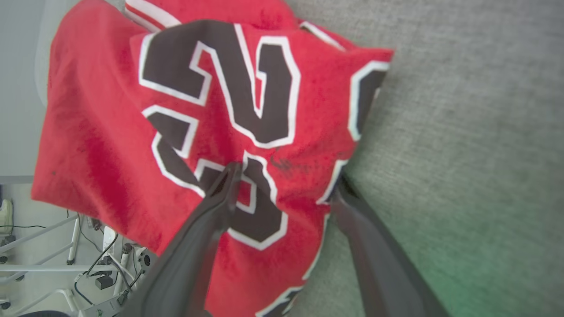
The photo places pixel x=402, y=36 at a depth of 7.1 cm.
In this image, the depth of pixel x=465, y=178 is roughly 6.5 cm.
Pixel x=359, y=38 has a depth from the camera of 8.0 cm.
